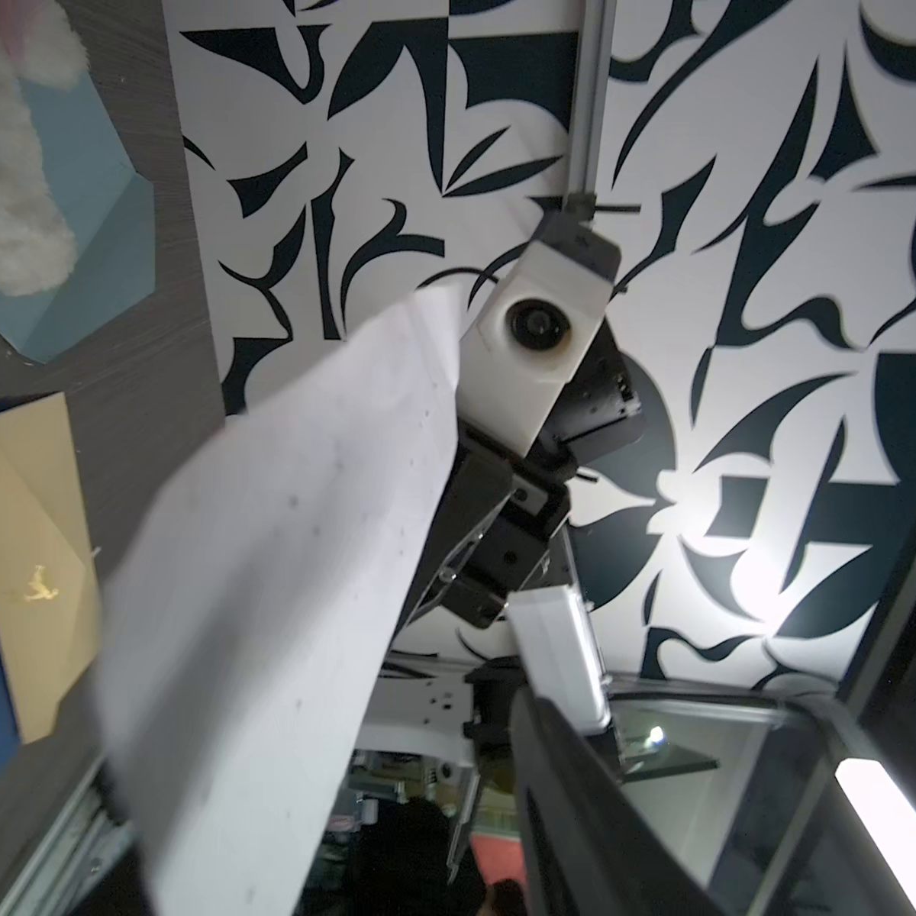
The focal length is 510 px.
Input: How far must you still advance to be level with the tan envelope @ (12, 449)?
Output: 253 millimetres from the fingertips.
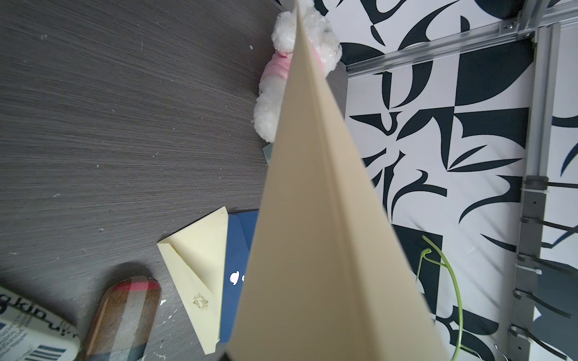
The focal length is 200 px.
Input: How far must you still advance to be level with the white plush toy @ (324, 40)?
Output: 368 millimetres from the fingertips.
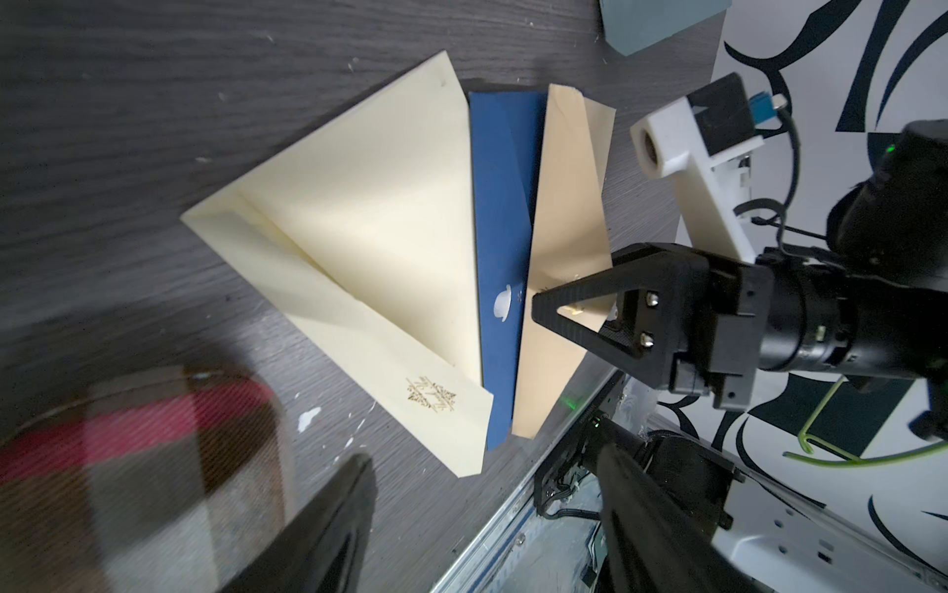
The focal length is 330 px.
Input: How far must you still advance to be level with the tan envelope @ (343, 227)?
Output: 55 millimetres from the fingertips.
